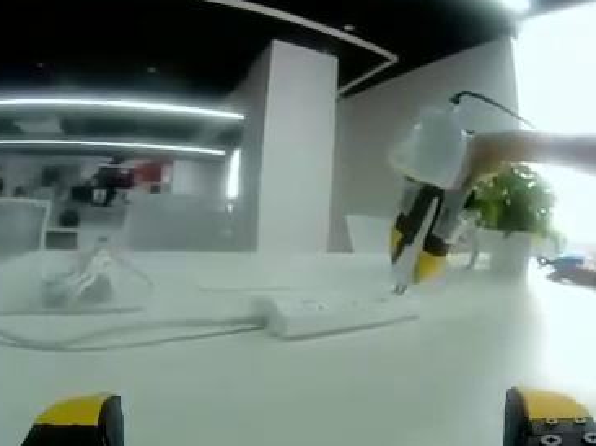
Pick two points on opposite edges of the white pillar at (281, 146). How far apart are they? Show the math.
Actual span ~ 90.0 cm
Opposite edges: (241, 146), (333, 146)
Apparent span = 333 - 241 = 92 px
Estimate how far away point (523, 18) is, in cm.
179.9
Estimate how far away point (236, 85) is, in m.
3.853
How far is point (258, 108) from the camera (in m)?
3.160
